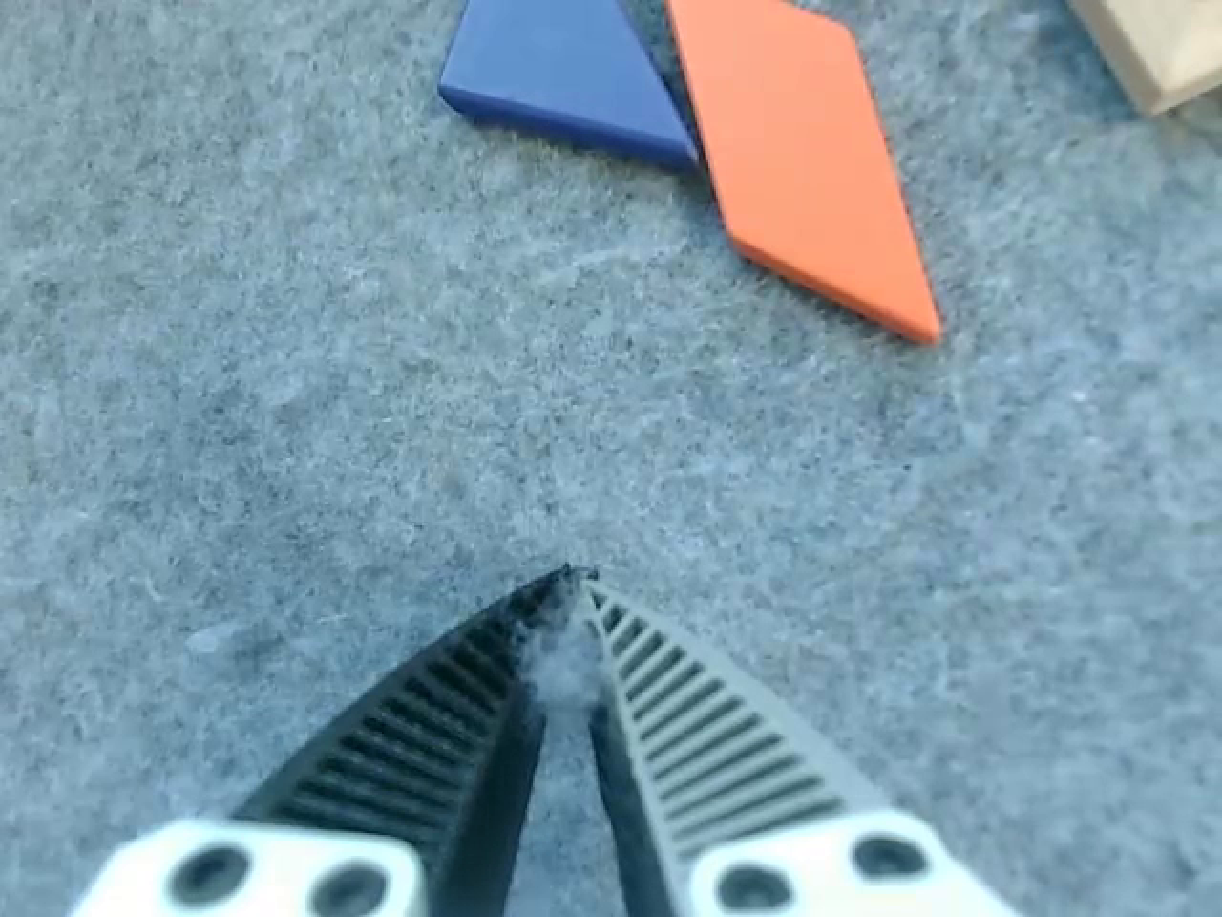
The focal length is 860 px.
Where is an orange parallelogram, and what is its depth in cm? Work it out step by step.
Pixel: (791, 132)
Edges: (716, 196), (884, 146)
Size in the image = √((884 − 716)² + (196 − 146)²) = 175 px
Physical size ≈ 2.5 cm
Depth = focal length × physical size ÷ size in the image = 860 × 2.5 ÷ 175 = 12.3 cm
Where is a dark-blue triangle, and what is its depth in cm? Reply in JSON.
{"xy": [558, 67], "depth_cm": 13.8}
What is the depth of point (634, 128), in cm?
13.4
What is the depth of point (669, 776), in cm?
8.7
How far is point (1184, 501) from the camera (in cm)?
11.8
